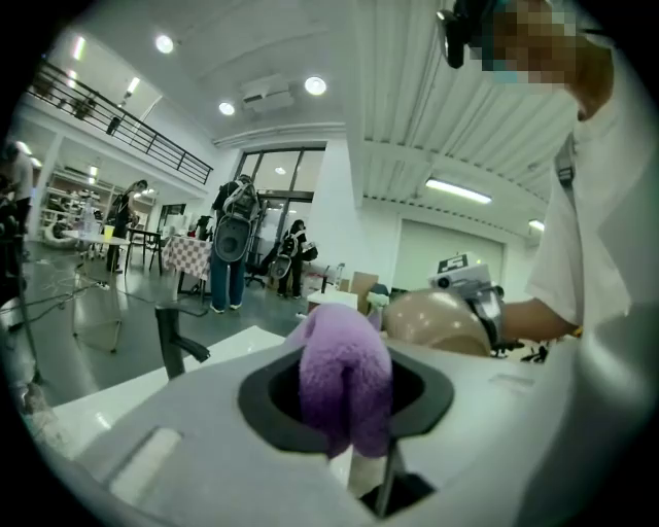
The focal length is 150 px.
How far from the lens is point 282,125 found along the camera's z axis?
11.999 ft

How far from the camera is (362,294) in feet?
12.05

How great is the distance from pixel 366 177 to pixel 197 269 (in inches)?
124.16

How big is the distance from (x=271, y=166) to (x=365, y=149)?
3910mm

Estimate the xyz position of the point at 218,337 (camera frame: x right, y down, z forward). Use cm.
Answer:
(-106.3, 69.0, 110.2)

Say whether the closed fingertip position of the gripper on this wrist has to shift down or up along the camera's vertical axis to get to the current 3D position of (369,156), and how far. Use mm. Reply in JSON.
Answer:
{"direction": "up", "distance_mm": 1658}

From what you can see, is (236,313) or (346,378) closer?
(346,378)

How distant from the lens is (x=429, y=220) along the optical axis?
3600mm

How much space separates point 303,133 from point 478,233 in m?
5.91

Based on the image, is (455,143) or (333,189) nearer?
(455,143)

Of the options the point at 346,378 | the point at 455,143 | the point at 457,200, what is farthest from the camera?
the point at 457,200

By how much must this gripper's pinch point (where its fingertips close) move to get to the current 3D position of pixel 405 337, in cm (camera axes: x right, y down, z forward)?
(3.6, -0.3, -1.9)

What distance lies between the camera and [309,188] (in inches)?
169.44

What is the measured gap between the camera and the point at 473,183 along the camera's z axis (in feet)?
6.46

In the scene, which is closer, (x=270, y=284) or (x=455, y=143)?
(x=455, y=143)

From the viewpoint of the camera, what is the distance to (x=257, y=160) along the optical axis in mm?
4438

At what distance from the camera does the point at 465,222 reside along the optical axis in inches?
136.95

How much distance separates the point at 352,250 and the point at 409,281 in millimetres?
1630

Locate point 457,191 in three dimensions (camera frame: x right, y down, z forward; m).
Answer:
(1.894, -1.082, 1.981)

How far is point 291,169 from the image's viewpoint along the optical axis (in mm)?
4379

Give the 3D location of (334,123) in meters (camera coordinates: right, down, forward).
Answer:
(-0.107, -3.842, 3.500)

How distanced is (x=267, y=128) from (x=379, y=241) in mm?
4821

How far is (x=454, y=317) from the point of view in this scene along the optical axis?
0.08m

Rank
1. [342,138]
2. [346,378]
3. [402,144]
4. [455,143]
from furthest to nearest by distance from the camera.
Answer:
1. [342,138]
2. [402,144]
3. [455,143]
4. [346,378]

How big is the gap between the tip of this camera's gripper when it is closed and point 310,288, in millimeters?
3117

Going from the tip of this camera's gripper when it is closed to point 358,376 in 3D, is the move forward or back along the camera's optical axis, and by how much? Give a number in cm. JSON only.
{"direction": "back", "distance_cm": 5.0}

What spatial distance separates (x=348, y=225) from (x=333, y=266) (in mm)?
1097
